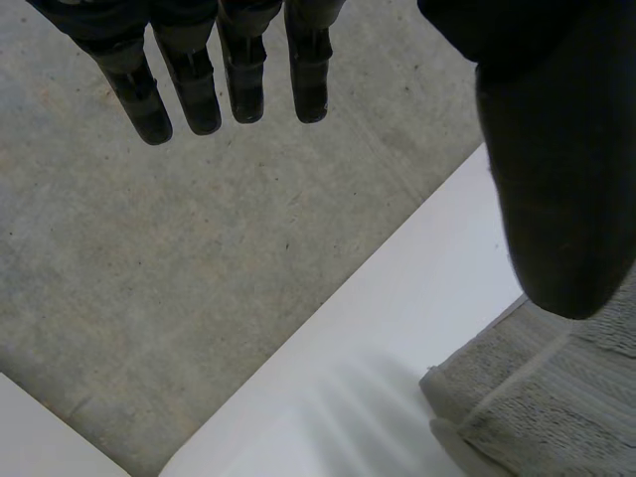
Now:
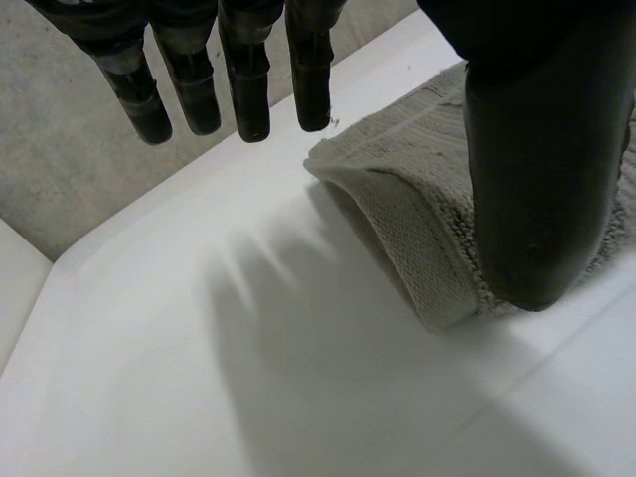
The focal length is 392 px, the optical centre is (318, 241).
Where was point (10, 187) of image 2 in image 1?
[108, 414]
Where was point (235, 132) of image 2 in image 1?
[312, 315]
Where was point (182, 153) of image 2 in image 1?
[264, 346]
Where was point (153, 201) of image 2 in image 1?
[243, 407]
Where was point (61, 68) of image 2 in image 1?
[151, 293]
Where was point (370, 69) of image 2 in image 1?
[440, 236]
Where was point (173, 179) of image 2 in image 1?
[259, 376]
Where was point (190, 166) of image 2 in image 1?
[274, 359]
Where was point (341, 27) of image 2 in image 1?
[397, 193]
